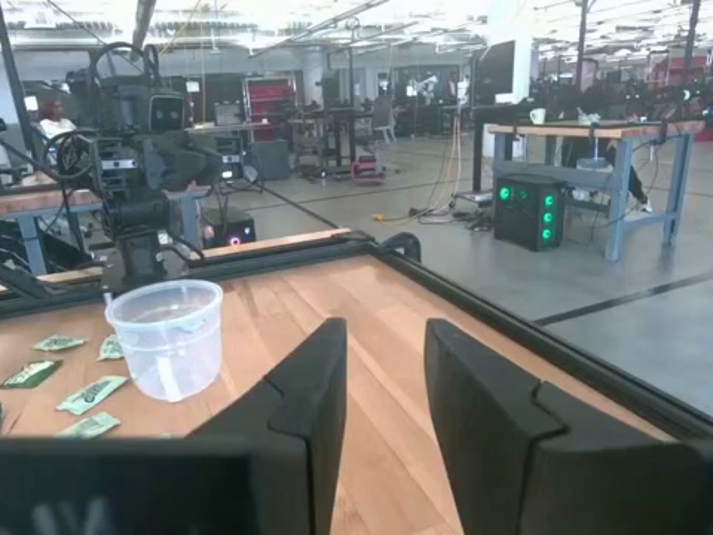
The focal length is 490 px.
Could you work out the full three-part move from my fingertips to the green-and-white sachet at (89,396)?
9.8 inches to the left, 8.8 inches down, 11.5 inches forward
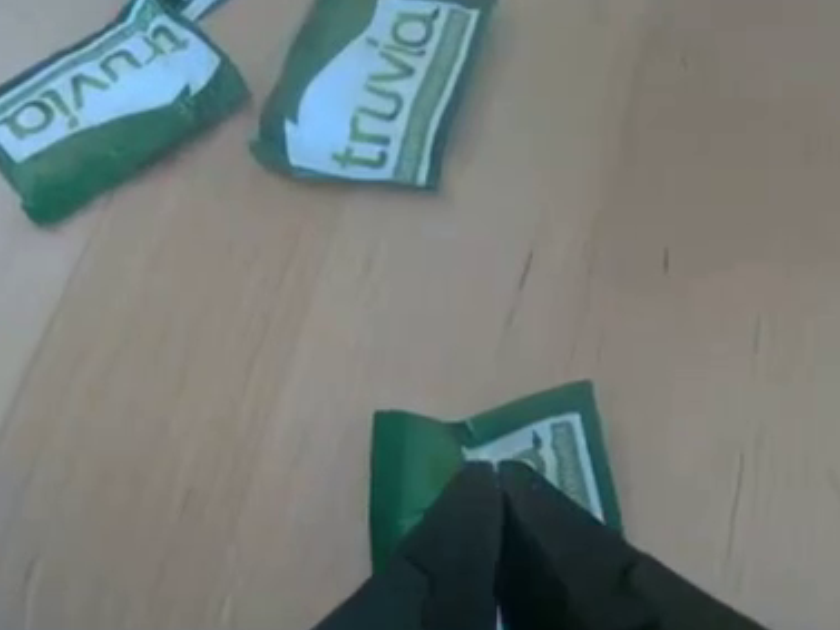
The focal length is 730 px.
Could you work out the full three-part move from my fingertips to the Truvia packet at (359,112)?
0.9 inches to the left, 2.2 inches up, 2.1 inches forward
